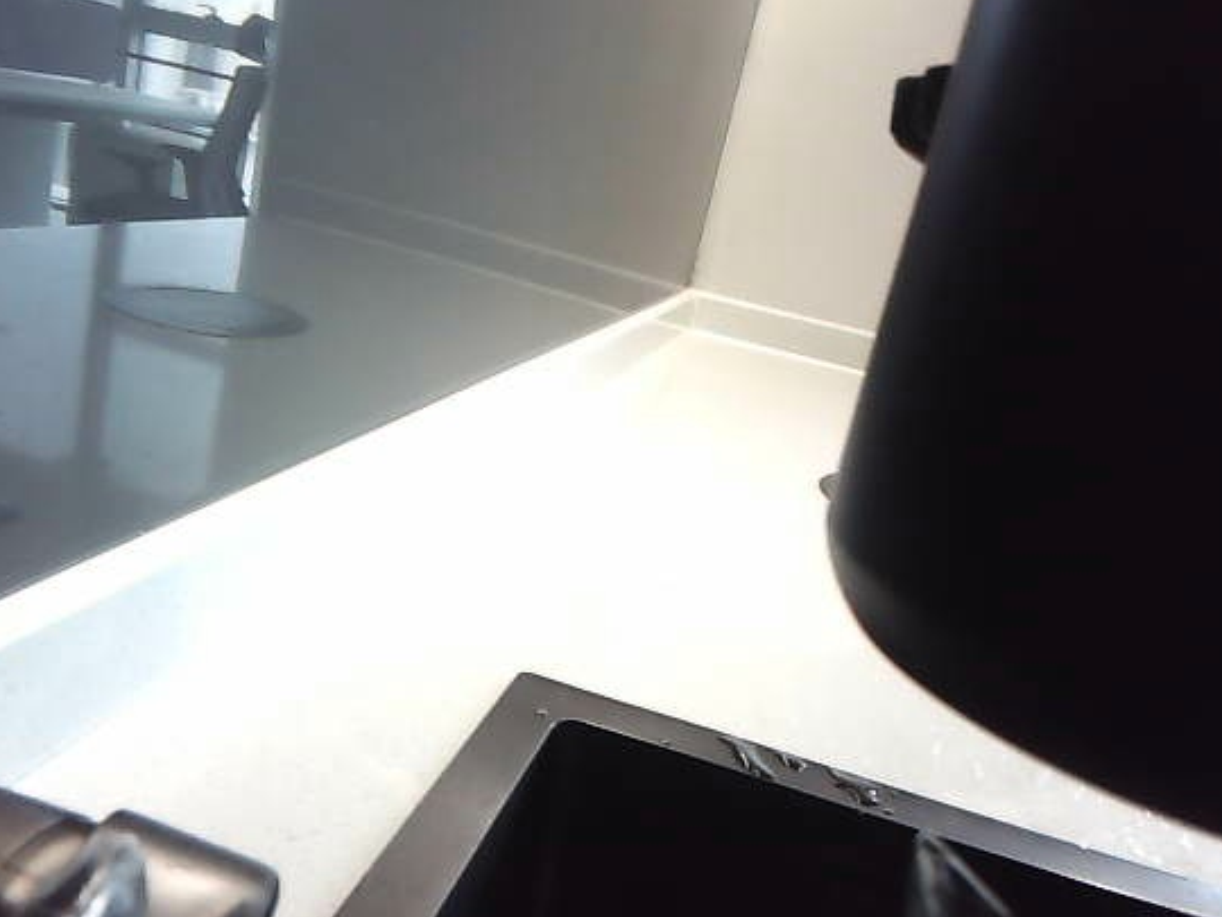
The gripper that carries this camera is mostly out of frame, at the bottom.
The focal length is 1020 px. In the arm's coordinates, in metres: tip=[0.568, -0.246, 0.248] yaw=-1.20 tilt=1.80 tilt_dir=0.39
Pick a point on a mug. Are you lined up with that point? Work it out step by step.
Mug: at (1103, 374)
Spot straight below the gripper: below the image
Error right in the image ~ 0.045 m
Error up in the image ~ 0.009 m
Image right, in the arm's axes = (cos(yaw), sin(yaw)) = (cos(-1.20), sin(-1.20)) = (0.362, -0.932)
Image up, in the arm's axes = (-sin(yaw), cos(yaw)) = (0.932, 0.362)
Move = error right * image right + error up * image up = 0.045 * (0.362, -0.932) + 0.009 * (0.932, 0.362) = (0.025, -0.039) m
Target = tip + move = (0.568, -0.246) + (0.025, -0.039) = (0.593, -0.285) m
Length of the move = sqrt(0.025**2 + (-0.039)**2) = 0.046 m
Lined up (within 0.02 m)? 0.046 >= 0.02, so no
